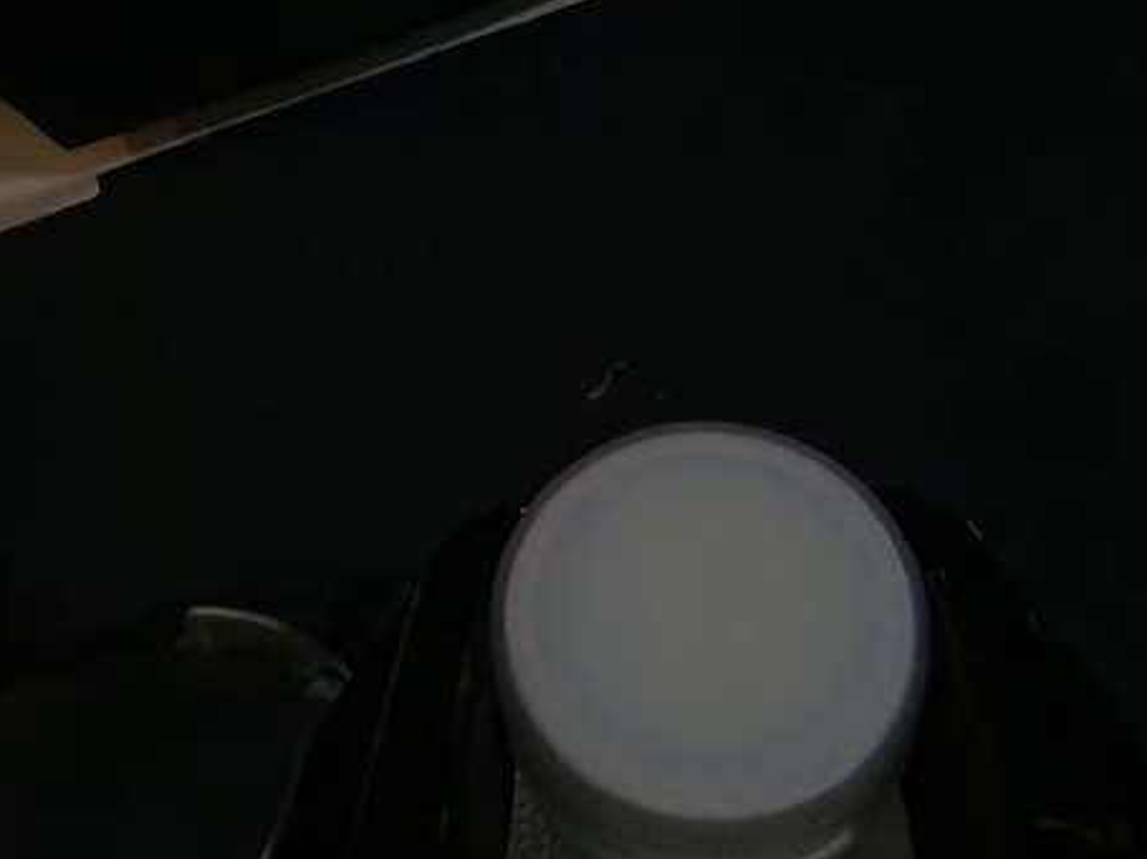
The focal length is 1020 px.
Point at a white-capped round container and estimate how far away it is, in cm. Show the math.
Location: (711, 610)
Opposite edges: (496, 665), (925, 665)
Span in pixels = 925 − 496 = 429 px
Physical span ≈ 3.1 cm
Depth = focal length × physical span ÷ span in pixels = 1020 × 3.1 ÷ 429 = 7.4 cm
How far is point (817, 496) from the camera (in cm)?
8.2
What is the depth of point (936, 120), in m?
0.70
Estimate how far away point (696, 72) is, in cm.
69.8
